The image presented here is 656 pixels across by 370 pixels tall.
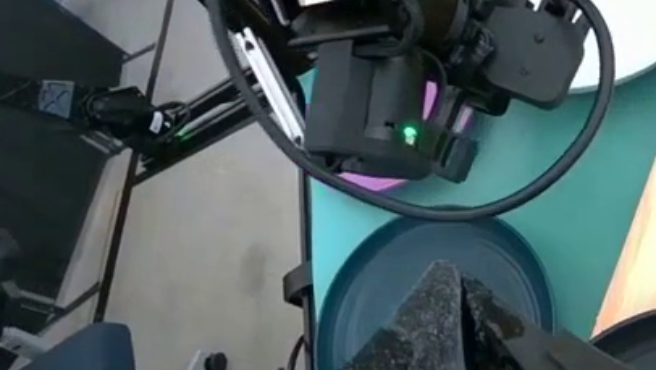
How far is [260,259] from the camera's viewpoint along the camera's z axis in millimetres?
1807

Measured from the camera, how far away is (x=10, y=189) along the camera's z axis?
236.9 centimetres

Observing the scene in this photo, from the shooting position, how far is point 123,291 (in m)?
2.19

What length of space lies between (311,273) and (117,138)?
0.36 metres

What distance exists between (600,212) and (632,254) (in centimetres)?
6.9

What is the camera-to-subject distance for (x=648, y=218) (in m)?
0.30

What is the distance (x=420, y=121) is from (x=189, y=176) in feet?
7.07

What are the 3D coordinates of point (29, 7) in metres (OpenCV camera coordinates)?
(-1.514, -0.912, 2.901)

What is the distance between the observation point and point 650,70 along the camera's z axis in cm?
38.7

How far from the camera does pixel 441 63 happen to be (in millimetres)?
306

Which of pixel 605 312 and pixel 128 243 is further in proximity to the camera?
pixel 128 243

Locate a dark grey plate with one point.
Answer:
(412, 277)

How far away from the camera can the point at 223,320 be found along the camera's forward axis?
1769 mm

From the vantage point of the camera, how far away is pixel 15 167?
7.965ft

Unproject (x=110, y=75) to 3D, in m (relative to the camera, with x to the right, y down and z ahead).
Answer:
(-1.210, -0.619, 3.135)

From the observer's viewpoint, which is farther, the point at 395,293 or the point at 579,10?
the point at 395,293

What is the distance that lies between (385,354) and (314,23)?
0.23 meters

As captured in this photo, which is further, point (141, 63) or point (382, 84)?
point (141, 63)
